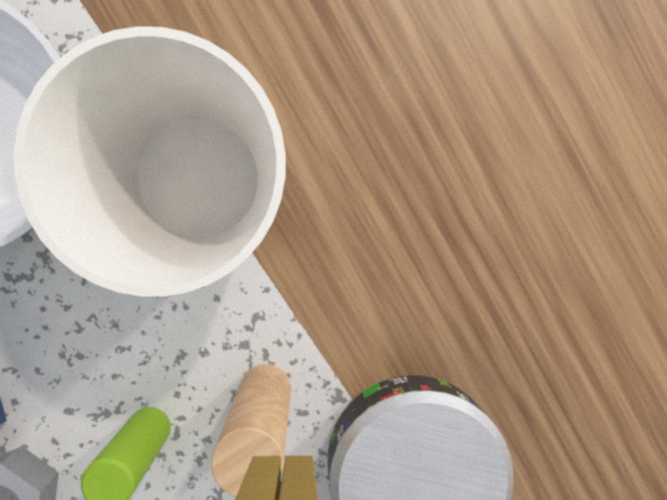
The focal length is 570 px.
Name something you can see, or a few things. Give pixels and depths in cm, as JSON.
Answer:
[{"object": "cup", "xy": [149, 161], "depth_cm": 27.4}, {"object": "cylinder", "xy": [126, 456], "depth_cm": 23.0}, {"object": "can", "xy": [417, 445], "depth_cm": 25.7}, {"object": "nut", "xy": [28, 475], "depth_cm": 26.9}]

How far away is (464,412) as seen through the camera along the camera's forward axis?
257 millimetres

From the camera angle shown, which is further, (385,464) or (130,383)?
(130,383)

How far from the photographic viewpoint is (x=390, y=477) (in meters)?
0.257

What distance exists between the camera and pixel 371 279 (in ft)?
0.948

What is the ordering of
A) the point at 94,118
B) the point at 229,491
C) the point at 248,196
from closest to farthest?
the point at 229,491, the point at 94,118, the point at 248,196

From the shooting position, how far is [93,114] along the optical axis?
0.221 meters

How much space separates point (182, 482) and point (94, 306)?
0.099 m

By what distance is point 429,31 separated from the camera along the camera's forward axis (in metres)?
0.283

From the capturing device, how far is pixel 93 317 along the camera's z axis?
11.09 inches

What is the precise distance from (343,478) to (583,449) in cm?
13.3

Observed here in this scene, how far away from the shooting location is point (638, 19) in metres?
0.287

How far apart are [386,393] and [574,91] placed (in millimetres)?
176

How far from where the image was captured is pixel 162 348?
0.932 feet

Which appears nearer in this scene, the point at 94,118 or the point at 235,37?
the point at 94,118

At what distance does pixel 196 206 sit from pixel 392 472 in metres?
0.153

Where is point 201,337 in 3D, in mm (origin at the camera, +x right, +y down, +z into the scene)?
(-66, 43, 285)

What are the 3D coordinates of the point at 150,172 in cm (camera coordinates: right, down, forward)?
(-8.8, -3.7, 27.5)
